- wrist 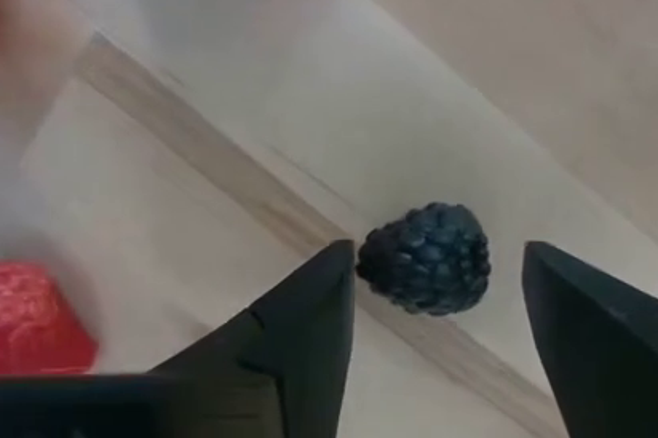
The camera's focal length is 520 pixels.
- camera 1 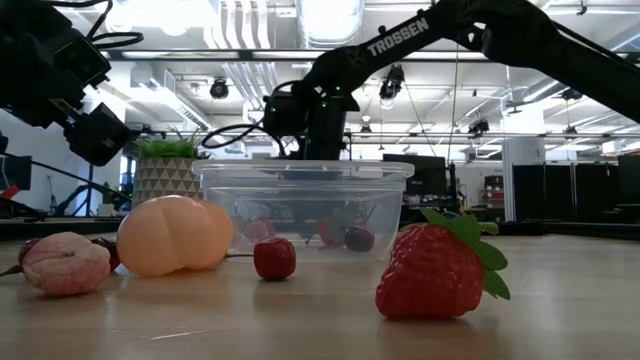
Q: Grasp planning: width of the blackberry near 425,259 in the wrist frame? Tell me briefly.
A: That'd be about 2.9 cm.
